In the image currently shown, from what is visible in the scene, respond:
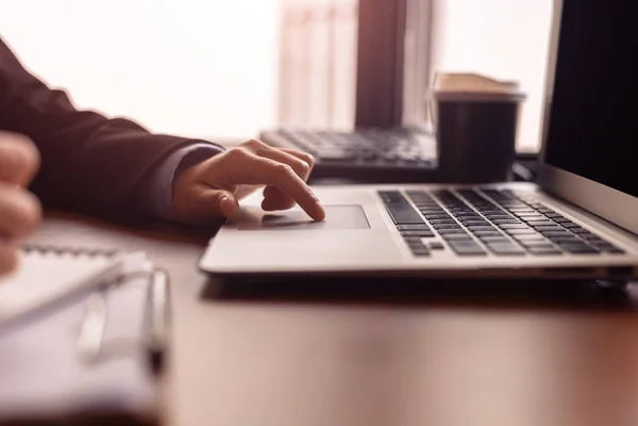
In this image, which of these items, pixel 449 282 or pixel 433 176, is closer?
pixel 449 282

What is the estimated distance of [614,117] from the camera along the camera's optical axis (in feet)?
2.13

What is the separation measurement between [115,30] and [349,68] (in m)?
0.62

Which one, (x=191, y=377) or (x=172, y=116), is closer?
(x=191, y=377)

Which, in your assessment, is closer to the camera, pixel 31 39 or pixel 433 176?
pixel 433 176

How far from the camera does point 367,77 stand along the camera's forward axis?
1528 millimetres

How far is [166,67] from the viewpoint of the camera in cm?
182

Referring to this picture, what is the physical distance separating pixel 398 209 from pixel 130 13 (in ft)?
4.44

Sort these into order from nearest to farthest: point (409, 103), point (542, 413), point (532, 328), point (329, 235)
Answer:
point (542, 413)
point (532, 328)
point (329, 235)
point (409, 103)

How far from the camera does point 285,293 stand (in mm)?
476

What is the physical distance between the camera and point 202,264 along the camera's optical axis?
49 centimetres

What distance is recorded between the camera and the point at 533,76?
1.42 meters

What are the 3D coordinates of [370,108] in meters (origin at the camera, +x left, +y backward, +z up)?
(-0.12, -1.54, 0.23)

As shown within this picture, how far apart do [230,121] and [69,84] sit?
1.42 feet

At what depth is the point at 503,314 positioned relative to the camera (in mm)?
446

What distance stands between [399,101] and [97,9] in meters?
0.84

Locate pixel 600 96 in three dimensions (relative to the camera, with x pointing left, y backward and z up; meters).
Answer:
(-0.28, -0.69, 0.12)

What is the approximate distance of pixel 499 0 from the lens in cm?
165

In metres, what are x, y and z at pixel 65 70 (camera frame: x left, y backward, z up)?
(0.67, -1.81, 0.37)

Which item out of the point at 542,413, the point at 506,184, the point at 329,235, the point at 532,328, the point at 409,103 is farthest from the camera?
the point at 409,103

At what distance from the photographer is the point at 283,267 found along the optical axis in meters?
0.48

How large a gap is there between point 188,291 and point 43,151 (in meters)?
0.45

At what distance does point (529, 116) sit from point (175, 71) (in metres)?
0.96
